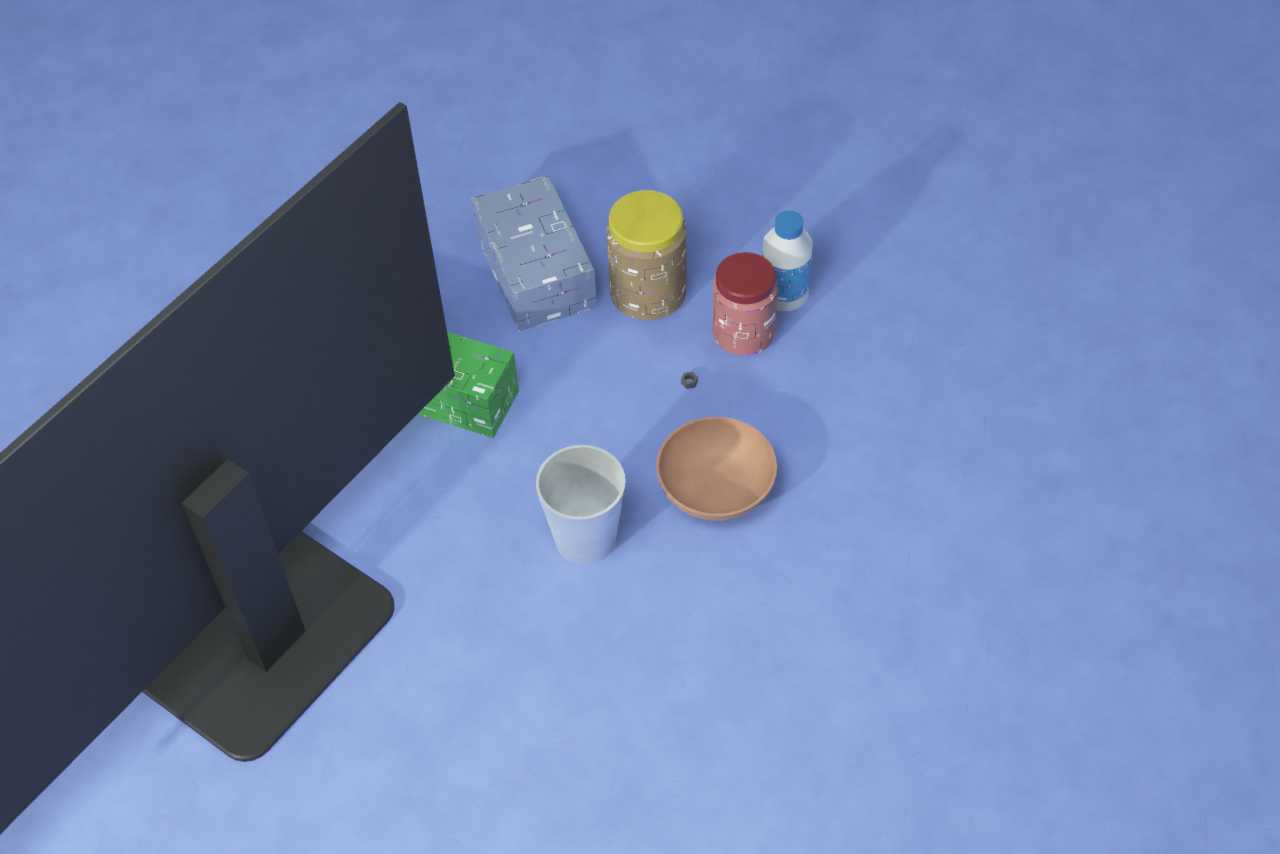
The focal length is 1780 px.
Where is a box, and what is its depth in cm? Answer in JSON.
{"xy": [534, 253], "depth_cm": 192.1}
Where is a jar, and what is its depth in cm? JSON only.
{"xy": [744, 303], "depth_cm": 184.2}
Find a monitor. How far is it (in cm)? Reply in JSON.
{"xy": [220, 481], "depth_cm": 149.6}
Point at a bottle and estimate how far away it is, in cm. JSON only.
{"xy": [789, 259], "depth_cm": 188.3}
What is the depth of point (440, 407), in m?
1.851
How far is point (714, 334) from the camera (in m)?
1.916
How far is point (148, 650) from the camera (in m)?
1.555
